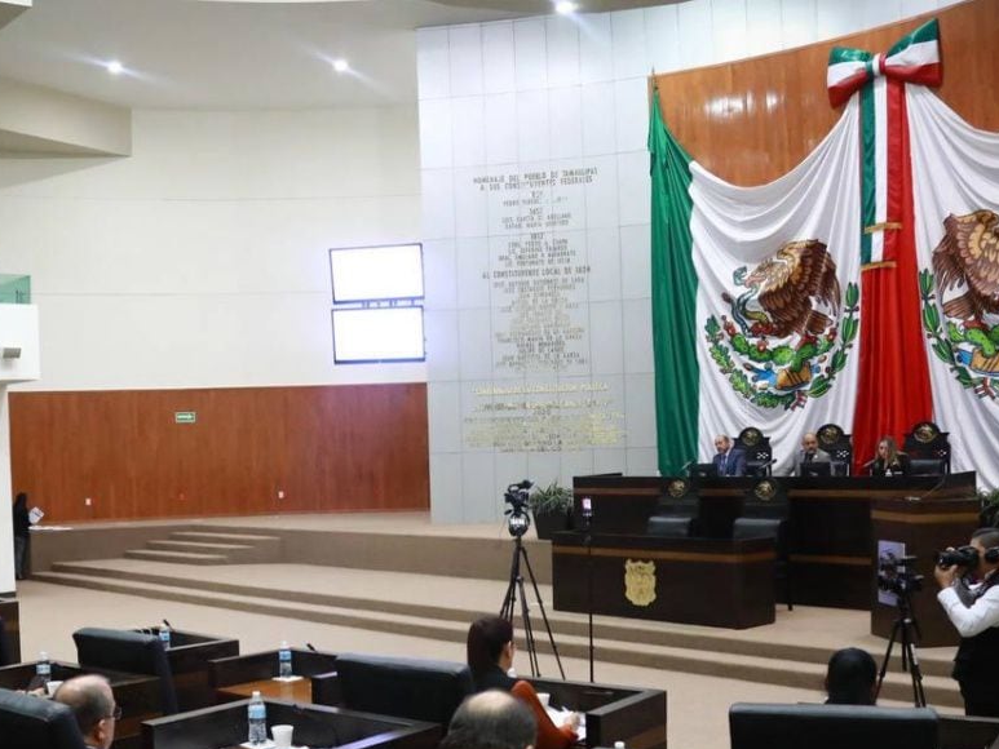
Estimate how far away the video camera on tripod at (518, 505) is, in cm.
772.3
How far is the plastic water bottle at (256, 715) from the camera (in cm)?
439.5
